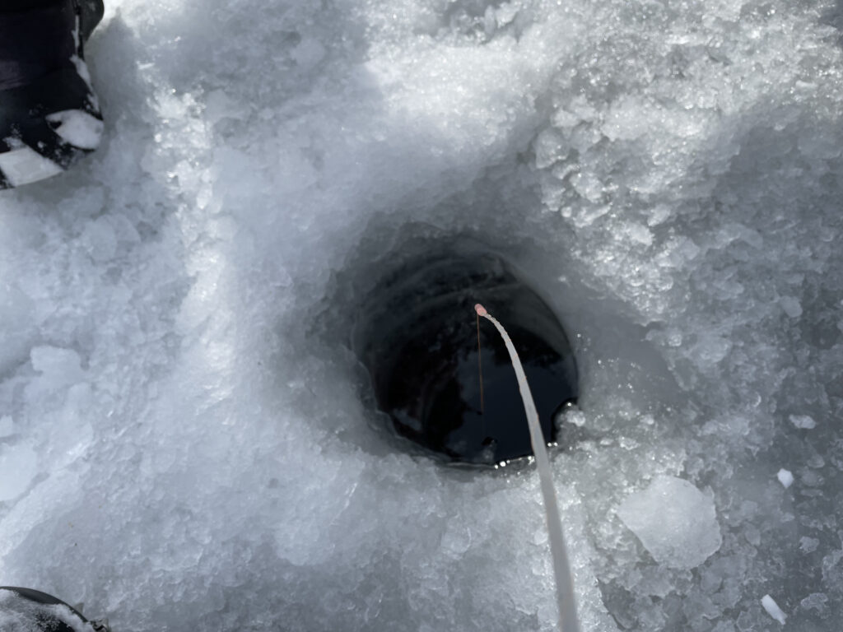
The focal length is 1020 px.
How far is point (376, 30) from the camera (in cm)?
82.4
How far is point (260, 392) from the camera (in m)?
0.781
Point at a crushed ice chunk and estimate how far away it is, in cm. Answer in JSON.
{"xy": [673, 522], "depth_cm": 74.7}
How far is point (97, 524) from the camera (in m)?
0.764
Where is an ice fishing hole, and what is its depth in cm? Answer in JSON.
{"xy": [447, 355], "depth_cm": 95.1}
